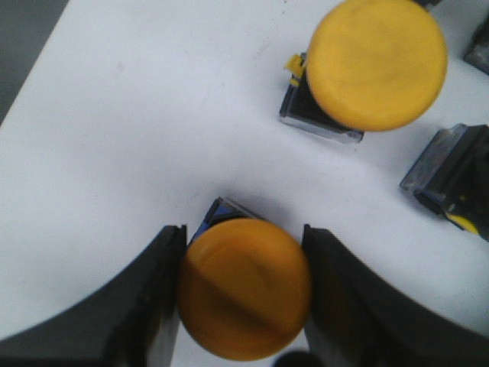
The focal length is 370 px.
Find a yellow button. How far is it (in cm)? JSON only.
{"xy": [376, 63], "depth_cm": 10.1}
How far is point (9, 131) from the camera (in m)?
0.175
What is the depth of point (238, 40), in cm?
17.6
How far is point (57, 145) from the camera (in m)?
0.175
